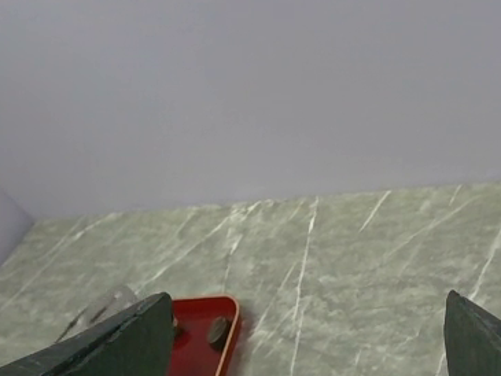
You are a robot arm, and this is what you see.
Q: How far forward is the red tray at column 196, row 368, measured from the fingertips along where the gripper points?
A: It's 17.0 centimetres.
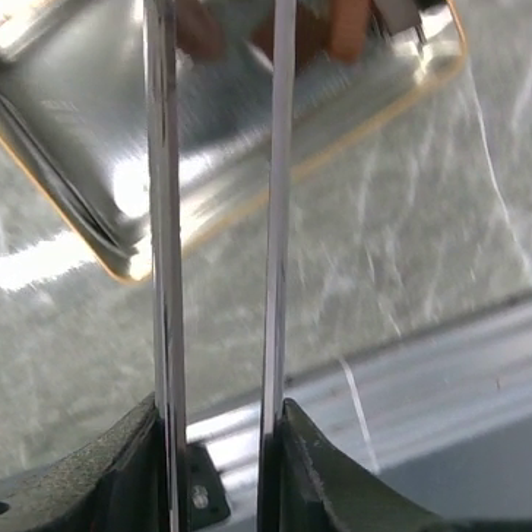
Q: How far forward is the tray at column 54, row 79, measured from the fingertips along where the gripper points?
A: It's 18.5 centimetres.
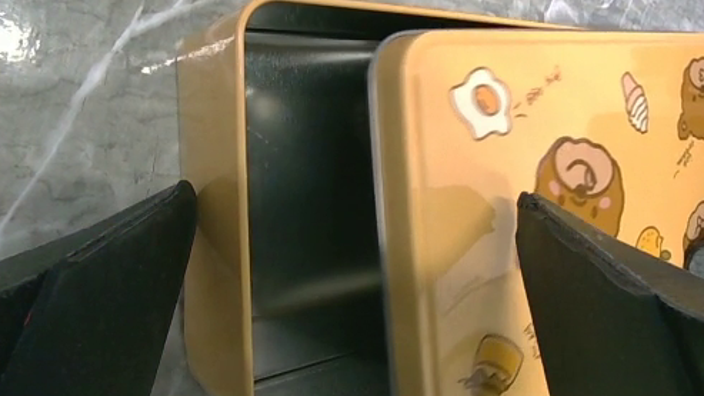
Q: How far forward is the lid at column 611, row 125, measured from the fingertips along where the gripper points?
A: It's 4.2 centimetres.
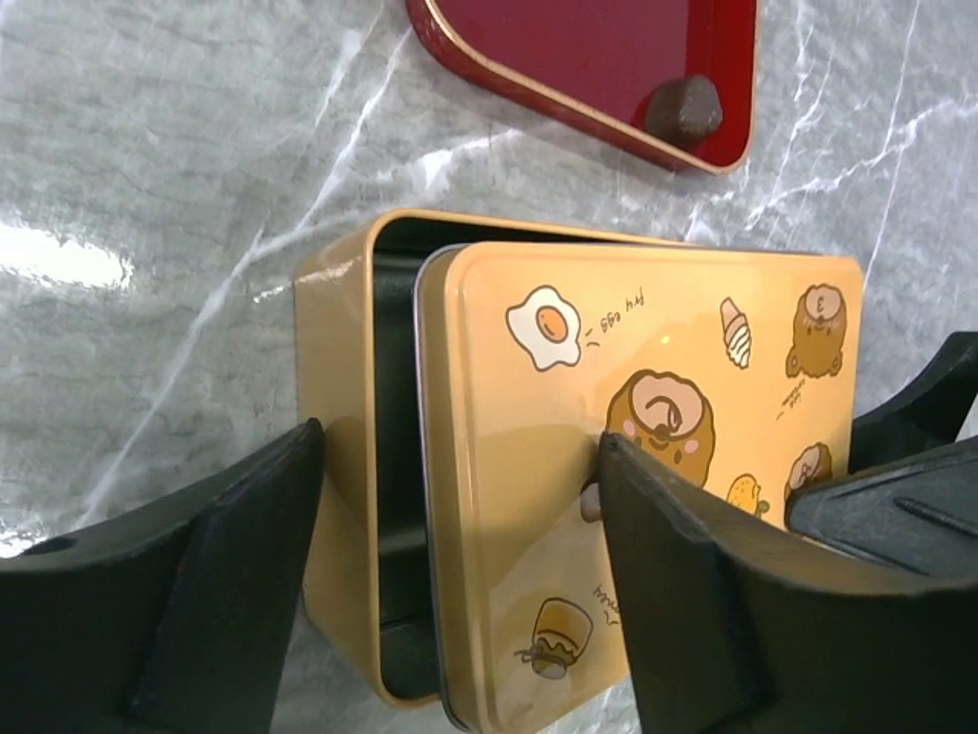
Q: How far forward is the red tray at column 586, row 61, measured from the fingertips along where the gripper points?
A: It's 15.9 centimetres.
